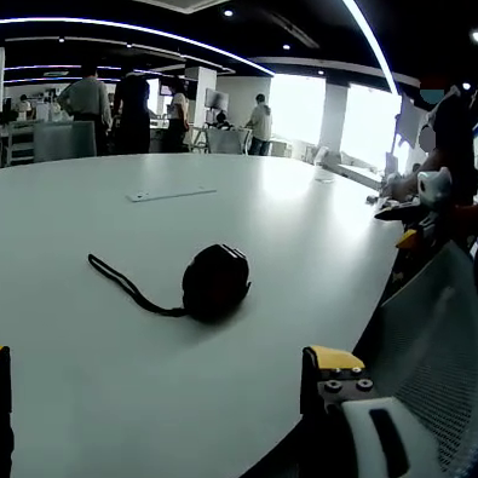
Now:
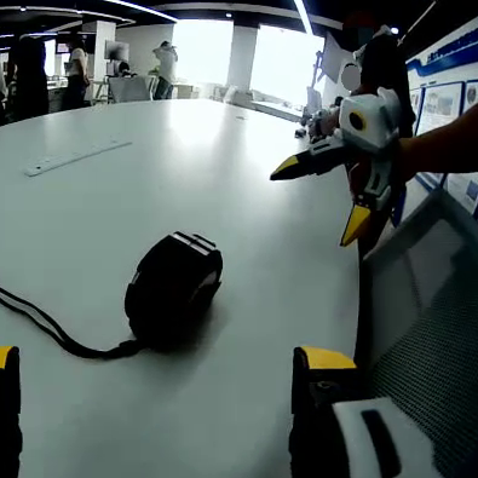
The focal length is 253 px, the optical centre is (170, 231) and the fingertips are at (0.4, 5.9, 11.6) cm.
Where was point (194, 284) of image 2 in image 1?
[230, 274]
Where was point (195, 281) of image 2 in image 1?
[231, 273]
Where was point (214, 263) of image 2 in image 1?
[242, 266]
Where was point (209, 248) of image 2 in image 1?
[239, 256]
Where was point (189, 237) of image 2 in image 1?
[229, 248]
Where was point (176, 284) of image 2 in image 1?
[219, 273]
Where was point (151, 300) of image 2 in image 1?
[202, 280]
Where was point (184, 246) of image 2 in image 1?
[224, 251]
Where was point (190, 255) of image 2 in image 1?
[227, 257]
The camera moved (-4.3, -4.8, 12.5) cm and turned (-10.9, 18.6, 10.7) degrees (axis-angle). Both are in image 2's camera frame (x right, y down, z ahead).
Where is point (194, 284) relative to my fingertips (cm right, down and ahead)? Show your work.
In image 1: (230, 274)
Lens distortion: small
Without the rotation = (230, 274) rotated by (10.9, -18.6, -10.7) degrees = (149, 221)
Disparity in y = 221 - 284 = -63 px
Pixels from centre = 221 - 231 = -10 px
Depth = (focal length * move down - pixels from centre * move ahead) / disparity = (253 * (-4.8) - (-10) * 12.5) / (-63) = (-1214.4 - (-125)) / (-63) = -1089.4 / (-63) = 17.3 cm
Right of the camera = (x - centre x) * depth / focal length = (194 - 170) * 17.3 / 253 = 1.6 cm
Down from the camera = (y - centre y) * depth / focal length = (284 - 231) * 17.3 / 253 = 3.6 cm
Offset = (right, down, depth) - fingertips = (1.6, 3.6, 17.3) - (0.4, 5.9, 11.6) = (1.2, -2.3, 5.7) cm
Is that point where the fingertips would close? no
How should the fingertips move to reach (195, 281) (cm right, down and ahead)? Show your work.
In image 1: (231, 273)
Lens distortion: small
Without the rotation = (231, 273) rotated by (10.9, -18.6, -10.7) degrees = (150, 220)
Disparity in y = 220 - 281 = -61 px
Pixels from centre = 220 - 231 = -11 px
Depth = (focal length * move down - pixels from centre * move ahead) / disparity = (253 * (-4.8) - (-11) * 12.5) / (-61) = (-1214.4 - (-137.5)) / (-61) = -1076.9 / (-61) = 17.7 cm
Right of the camera = (x - centre x) * depth / focal length = (195 - 170) * 17.7 / 253 = 1.7 cm
Down from the camera = (y - centre y) * depth / focal length = (281 - 231) * 17.7 / 253 = 3.5 cm
Offset = (right, down, depth) - fingertips = (1.7, 3.5, 17.7) - (0.4, 5.9, 11.6) = (1.3, -2.4, 6.1) cm
Is that point where the fingertips would close? no
